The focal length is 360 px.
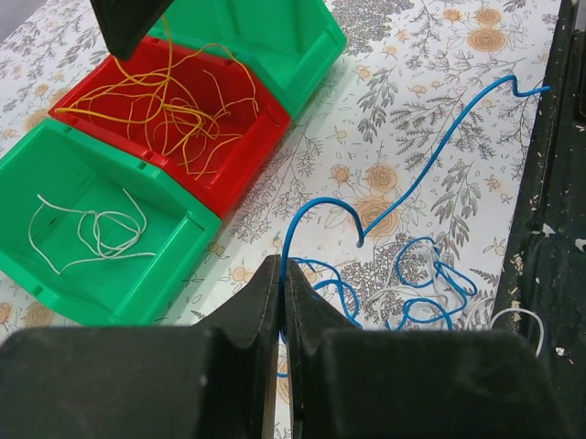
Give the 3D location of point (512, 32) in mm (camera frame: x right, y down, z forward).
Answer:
(254, -214, 398)

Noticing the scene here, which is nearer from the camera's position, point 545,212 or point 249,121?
point 545,212

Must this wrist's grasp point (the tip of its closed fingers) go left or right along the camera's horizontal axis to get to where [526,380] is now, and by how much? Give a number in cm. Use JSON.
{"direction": "right", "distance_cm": 2.3}

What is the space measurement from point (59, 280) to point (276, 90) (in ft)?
0.821

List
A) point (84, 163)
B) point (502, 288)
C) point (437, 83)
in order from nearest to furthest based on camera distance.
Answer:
1. point (502, 288)
2. point (84, 163)
3. point (437, 83)

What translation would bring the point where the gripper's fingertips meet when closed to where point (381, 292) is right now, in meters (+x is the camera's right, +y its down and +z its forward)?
(0.078, 0.038, 0.138)

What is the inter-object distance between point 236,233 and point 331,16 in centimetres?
24.4

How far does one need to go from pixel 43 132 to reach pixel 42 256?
0.116 metres

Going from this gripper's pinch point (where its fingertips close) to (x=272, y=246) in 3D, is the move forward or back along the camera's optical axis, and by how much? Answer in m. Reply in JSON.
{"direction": "forward", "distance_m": 0.169}

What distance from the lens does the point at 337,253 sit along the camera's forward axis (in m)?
0.307

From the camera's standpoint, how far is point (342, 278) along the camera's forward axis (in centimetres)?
29.6

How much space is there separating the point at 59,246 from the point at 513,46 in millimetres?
517

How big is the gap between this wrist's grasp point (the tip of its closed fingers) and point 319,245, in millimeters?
166

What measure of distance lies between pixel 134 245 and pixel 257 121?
16.2cm

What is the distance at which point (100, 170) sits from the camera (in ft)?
1.120

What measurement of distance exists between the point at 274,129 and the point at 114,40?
152 millimetres

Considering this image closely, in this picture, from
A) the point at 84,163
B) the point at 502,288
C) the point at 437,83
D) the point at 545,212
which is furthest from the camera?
the point at 437,83

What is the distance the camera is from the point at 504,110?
352mm

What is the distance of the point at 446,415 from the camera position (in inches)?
1.16

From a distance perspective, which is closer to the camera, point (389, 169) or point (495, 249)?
point (495, 249)

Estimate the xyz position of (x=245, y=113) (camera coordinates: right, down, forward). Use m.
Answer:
(-0.039, -0.108, 0.354)

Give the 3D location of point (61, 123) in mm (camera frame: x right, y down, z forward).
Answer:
(-196, -87, 310)

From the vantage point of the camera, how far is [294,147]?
36.4 cm

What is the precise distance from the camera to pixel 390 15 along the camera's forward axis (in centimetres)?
43.8

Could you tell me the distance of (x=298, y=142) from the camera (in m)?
0.367

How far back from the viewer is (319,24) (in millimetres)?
374
